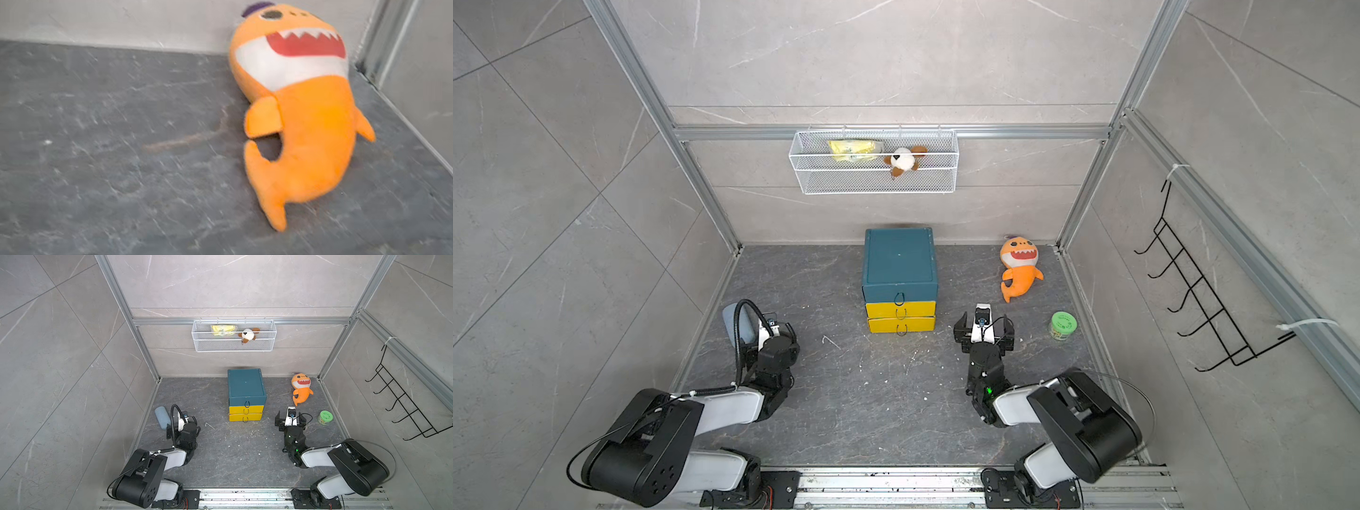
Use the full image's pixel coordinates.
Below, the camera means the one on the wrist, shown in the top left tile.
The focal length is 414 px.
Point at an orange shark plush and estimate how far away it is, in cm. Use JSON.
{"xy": [300, 117], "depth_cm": 35.0}
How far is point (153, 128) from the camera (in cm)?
37.6
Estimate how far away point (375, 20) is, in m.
0.567
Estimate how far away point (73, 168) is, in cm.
31.9
